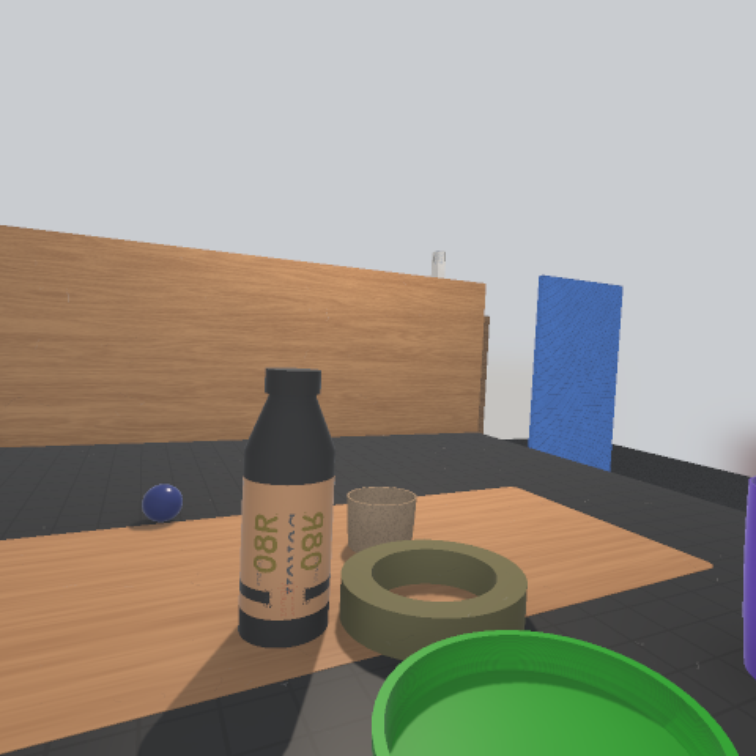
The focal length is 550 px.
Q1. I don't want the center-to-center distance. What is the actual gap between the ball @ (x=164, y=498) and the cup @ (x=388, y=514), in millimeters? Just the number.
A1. 148

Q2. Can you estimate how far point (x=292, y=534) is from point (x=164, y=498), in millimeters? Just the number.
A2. 229

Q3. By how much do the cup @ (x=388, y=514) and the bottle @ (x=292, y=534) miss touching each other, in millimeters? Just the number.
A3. 85

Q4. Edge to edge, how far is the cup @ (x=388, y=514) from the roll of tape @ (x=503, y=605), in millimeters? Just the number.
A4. 31

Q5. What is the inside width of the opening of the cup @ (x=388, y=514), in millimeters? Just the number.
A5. 52

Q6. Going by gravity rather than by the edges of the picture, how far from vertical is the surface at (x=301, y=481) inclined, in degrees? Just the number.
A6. 1

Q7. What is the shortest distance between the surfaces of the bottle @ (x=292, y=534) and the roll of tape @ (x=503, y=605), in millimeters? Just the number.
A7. 7

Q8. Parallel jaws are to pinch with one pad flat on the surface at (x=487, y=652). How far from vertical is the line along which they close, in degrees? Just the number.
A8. 80

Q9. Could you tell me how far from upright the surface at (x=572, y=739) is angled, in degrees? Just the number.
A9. 90

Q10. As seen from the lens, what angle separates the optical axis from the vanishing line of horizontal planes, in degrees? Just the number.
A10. 4

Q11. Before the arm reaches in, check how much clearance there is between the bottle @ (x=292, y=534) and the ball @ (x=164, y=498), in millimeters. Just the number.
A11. 177

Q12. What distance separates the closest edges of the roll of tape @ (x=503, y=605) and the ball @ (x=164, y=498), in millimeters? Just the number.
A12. 196

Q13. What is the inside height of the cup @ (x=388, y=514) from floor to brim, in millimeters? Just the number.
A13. 37

